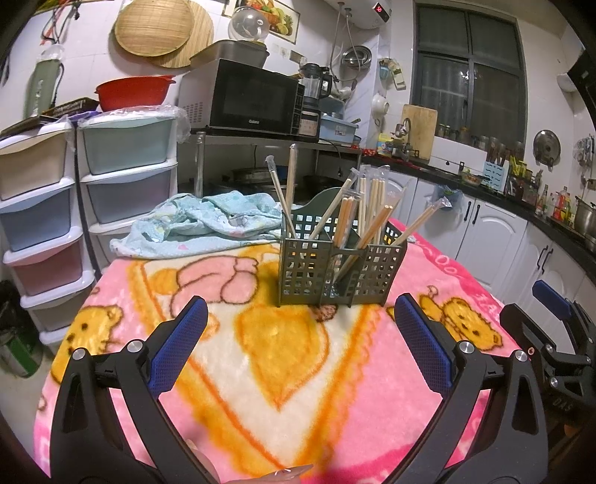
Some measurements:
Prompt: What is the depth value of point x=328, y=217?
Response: Close to 33.8 cm.

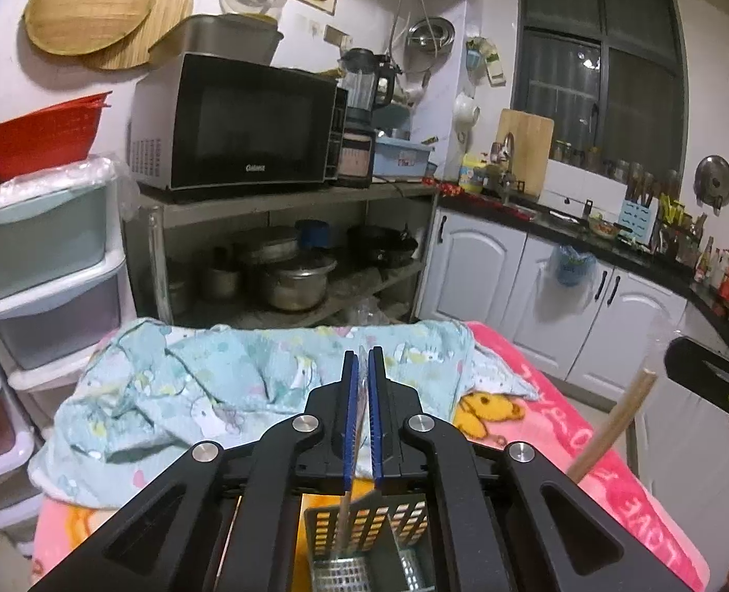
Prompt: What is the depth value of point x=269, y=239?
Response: Close to 88.2 cm.

